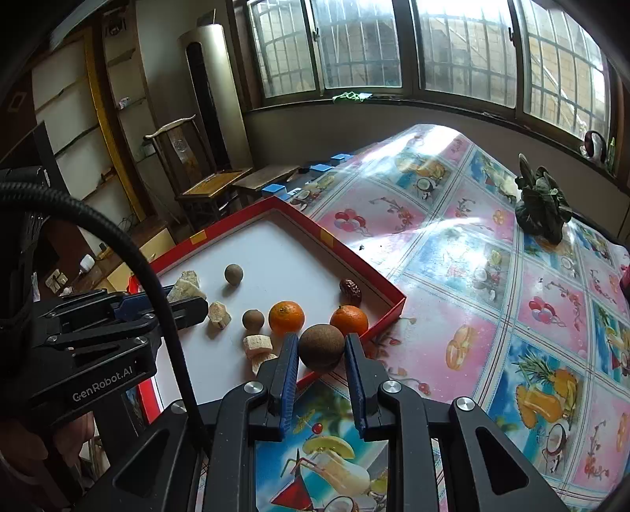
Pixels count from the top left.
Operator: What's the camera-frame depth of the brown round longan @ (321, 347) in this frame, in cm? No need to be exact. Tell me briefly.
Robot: About 11 cm from the camera.
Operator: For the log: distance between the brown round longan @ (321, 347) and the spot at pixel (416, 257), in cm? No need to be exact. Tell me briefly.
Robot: My estimate is 23 cm.
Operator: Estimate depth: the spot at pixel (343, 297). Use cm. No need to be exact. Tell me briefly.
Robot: Depth: 25 cm.
